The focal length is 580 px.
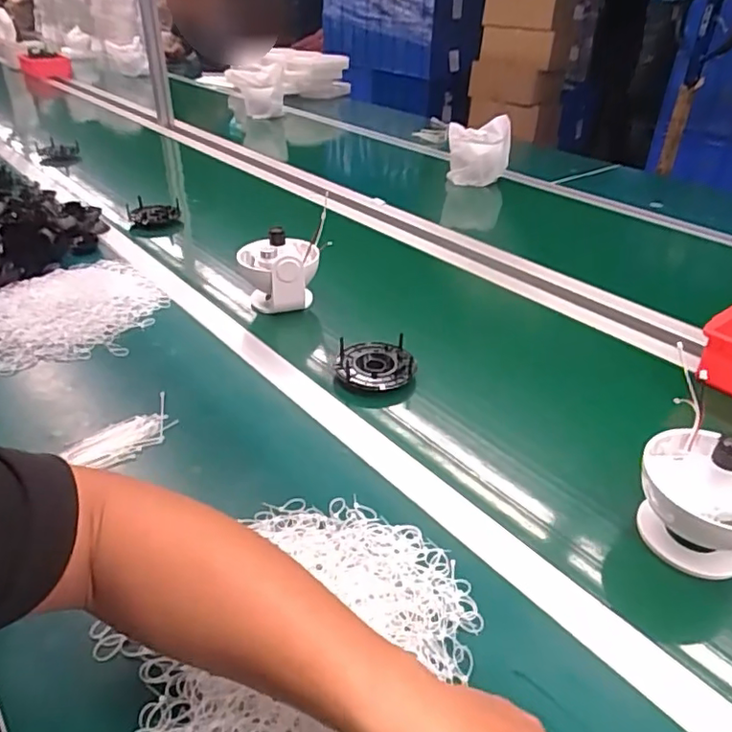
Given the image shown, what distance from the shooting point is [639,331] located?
846mm

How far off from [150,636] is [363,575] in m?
0.17

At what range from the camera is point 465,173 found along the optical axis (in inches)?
53.89

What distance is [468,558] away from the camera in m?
0.50

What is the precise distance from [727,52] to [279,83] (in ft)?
5.27

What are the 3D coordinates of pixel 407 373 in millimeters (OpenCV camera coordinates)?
(50, 8, 703)

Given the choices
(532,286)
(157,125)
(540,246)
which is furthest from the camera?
(157,125)

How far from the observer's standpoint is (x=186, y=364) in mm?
745

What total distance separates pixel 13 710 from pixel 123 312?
53.5 centimetres

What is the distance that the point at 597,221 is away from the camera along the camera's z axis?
1.44 m

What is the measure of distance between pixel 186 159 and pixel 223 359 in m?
1.17

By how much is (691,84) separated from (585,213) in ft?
3.60

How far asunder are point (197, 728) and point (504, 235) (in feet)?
4.43

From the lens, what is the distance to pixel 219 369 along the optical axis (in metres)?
0.73

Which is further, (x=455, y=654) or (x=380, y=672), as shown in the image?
(x=455, y=654)

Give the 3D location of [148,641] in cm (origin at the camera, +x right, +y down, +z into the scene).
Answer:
(-12.7, 16.1, 34.4)

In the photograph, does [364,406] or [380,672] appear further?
[364,406]

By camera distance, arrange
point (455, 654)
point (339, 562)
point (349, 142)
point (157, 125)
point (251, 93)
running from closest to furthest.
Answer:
point (455, 654) < point (339, 562) < point (157, 125) < point (251, 93) < point (349, 142)

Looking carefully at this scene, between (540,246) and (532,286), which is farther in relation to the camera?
(540,246)

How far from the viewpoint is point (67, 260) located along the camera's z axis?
3.171ft

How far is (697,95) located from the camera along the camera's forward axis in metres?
2.13

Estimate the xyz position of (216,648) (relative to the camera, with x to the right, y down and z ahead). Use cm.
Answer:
(-8.2, 15.4, 31.9)

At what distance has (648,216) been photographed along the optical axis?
136.8 cm
